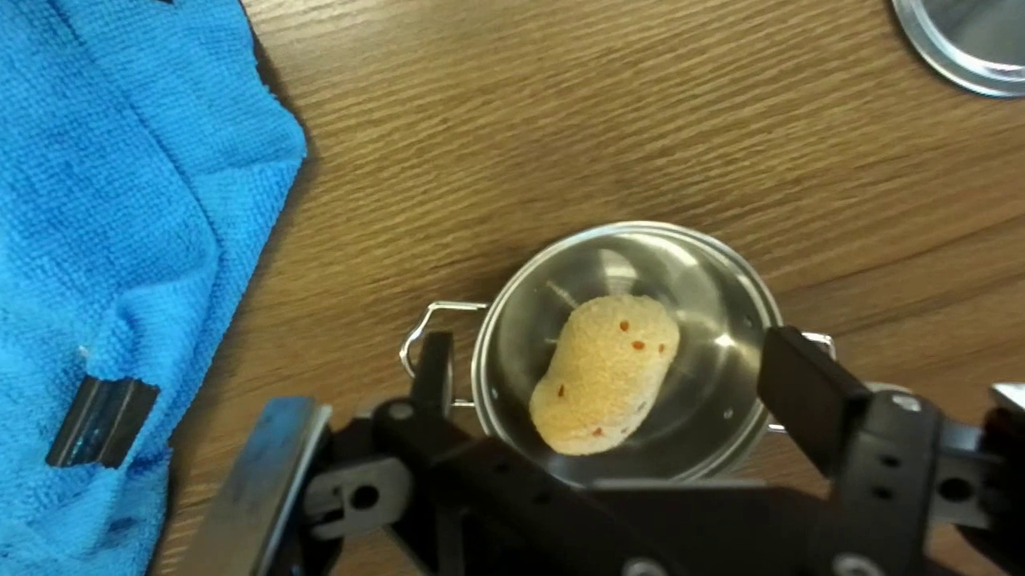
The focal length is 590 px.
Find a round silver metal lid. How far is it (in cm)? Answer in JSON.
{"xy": [966, 34], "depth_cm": 19.4}
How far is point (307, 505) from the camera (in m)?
0.099
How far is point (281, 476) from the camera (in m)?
0.094
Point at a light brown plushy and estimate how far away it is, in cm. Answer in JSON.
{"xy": [592, 398], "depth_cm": 19.2}
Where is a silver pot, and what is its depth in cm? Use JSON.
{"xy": [649, 258], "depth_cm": 19.9}
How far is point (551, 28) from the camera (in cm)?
19.5
